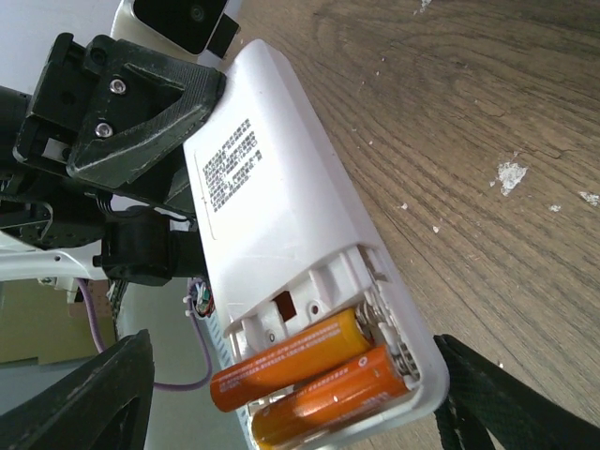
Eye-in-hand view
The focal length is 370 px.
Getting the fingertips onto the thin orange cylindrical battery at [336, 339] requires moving 0.7cm right, 1.6cm up and 1.1cm back.
